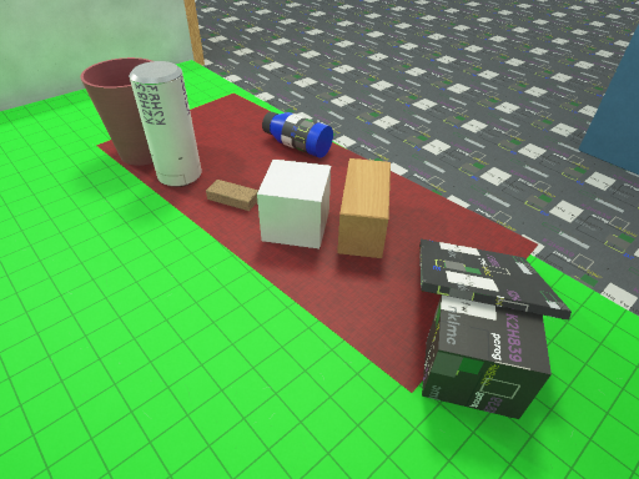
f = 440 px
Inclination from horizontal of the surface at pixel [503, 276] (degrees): 28
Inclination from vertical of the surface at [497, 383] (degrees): 0
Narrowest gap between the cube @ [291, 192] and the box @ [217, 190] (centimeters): 2.2
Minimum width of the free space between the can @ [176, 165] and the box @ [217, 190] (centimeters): 3.0
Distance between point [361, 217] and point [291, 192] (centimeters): 7.1
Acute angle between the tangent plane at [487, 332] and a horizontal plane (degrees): 0
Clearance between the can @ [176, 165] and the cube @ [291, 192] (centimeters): 10.8
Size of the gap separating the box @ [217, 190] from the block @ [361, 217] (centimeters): 10.0
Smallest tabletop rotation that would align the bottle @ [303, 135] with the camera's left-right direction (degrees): 34
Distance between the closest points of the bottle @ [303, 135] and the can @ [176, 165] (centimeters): 10.4
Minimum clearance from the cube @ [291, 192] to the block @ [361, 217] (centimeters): 1.7
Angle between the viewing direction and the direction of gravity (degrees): 47
